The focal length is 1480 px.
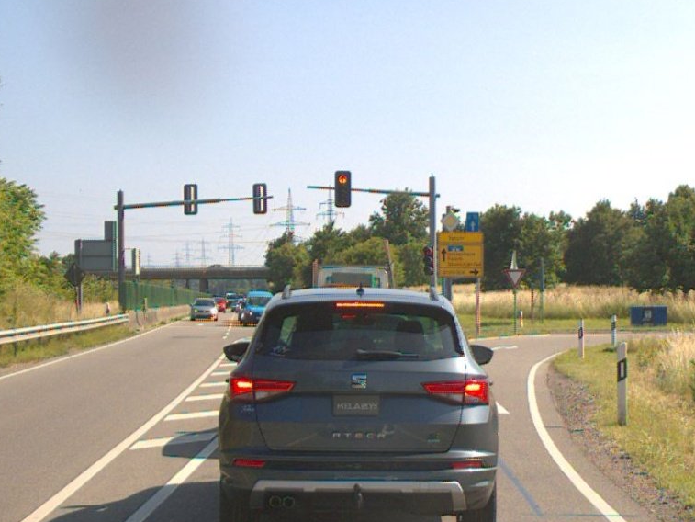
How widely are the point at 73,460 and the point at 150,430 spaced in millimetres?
3287

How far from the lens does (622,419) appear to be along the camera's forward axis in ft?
63.6

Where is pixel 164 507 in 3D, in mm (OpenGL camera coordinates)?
(-1373, -1766, -11144)

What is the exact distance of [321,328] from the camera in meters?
9.05

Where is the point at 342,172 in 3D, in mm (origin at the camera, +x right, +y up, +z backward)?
(-161, 3378, -59689)

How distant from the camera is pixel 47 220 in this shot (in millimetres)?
61477

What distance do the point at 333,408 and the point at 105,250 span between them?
5560 cm

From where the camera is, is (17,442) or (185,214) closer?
(17,442)

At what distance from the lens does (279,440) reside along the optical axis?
8931 millimetres

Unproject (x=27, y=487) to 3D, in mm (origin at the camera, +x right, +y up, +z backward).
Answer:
(-2643, -1782, -12304)

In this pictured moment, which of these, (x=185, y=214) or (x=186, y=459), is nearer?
(x=186, y=459)

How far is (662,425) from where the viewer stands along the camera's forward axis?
1835 cm

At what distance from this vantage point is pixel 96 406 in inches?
852

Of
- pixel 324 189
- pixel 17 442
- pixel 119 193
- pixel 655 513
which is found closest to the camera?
pixel 655 513

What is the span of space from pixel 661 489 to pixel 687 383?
497 inches

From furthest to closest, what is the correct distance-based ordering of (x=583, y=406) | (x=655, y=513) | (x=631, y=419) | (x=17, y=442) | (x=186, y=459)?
(x=583, y=406), (x=631, y=419), (x=17, y=442), (x=186, y=459), (x=655, y=513)

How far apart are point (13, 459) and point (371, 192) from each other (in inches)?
1808

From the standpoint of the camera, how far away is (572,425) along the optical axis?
19.9 meters

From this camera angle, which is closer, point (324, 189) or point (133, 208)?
point (324, 189)

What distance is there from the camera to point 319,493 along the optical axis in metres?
8.78

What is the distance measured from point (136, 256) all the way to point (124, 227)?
1457 millimetres

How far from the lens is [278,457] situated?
895 cm

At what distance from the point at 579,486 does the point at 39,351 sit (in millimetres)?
28244
